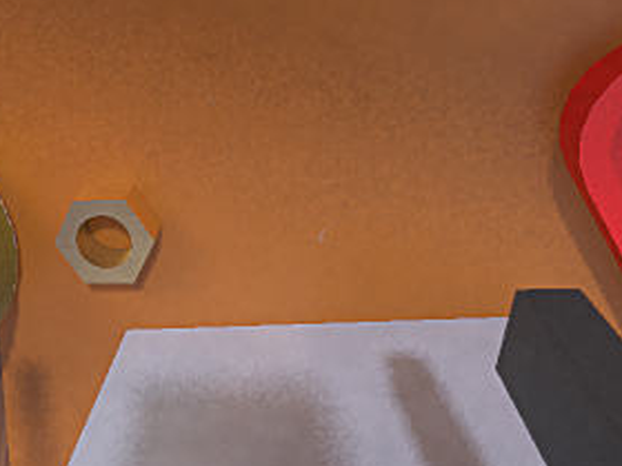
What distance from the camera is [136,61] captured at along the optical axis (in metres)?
0.203

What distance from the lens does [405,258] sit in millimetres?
227

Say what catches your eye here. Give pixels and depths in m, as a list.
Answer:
- nut [96,251]: 0.220 m

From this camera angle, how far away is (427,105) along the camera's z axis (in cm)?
20.9

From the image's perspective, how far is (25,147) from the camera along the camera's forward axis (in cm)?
21.4

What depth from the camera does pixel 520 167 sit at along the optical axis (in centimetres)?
21.6

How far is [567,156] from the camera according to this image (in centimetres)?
20.9
